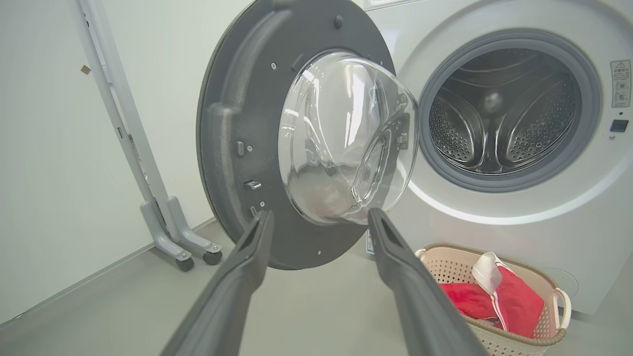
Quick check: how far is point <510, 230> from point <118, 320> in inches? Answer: approx. 36.3 inches
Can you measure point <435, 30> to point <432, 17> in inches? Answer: approx. 1.0 inches
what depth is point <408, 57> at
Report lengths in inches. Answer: approx. 21.7 inches
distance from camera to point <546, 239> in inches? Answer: approx. 20.4 inches
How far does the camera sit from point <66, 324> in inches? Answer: approx. 19.0 inches
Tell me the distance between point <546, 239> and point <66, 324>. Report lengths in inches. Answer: approx. 41.8 inches
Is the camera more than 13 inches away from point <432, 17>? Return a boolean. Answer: true
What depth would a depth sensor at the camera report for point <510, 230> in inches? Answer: approx. 21.9 inches
